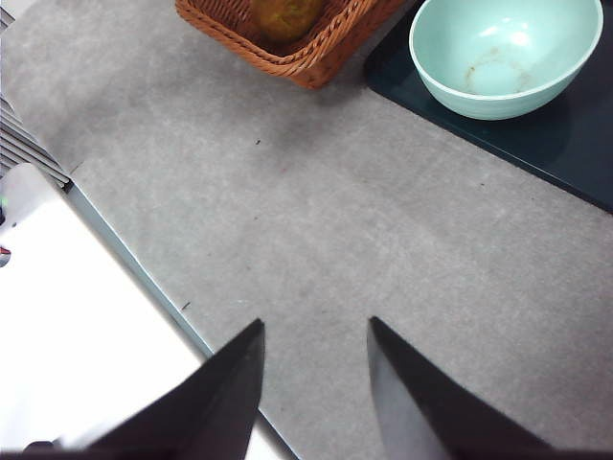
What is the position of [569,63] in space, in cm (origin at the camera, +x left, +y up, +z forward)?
(-17.5, 11.3, 29.7)

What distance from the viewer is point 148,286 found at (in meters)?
0.373

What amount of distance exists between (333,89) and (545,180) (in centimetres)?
19.2

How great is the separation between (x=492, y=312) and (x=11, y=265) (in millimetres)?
444

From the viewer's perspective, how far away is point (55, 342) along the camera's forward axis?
0.378 metres

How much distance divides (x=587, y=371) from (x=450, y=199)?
136 millimetres

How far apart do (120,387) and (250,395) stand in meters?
0.288

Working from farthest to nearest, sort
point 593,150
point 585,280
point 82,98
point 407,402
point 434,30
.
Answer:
1. point 82,98
2. point 434,30
3. point 593,150
4. point 585,280
5. point 407,402

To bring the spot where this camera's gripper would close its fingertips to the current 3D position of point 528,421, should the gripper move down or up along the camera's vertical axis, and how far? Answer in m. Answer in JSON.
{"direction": "down", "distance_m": 0.082}

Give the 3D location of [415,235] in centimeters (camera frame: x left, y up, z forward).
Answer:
(-7.4, -0.5, 31.5)

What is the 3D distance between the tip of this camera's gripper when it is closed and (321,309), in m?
0.195

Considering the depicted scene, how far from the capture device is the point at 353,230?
331 mm

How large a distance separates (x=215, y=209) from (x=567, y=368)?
28.6cm

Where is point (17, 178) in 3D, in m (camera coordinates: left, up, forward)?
(0.328, 0.055, 0.479)

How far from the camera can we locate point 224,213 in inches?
14.80

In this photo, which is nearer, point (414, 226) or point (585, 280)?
point (585, 280)

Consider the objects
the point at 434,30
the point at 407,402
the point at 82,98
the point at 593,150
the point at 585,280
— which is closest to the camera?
the point at 407,402

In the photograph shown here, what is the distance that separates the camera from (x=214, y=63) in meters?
0.454

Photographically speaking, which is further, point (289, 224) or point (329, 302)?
point (289, 224)

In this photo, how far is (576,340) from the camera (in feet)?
0.851

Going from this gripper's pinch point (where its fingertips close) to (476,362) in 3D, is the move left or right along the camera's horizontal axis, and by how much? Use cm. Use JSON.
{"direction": "right", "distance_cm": 10.1}

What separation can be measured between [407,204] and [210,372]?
0.258 m

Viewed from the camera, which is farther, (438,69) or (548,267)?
(438,69)

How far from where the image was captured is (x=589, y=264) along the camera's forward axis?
0.273m

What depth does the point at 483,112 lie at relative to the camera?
299mm

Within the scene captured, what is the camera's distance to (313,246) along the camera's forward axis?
0.337 m

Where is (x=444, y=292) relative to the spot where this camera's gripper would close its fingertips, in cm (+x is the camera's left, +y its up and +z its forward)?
(-8.8, -1.4, 17.0)
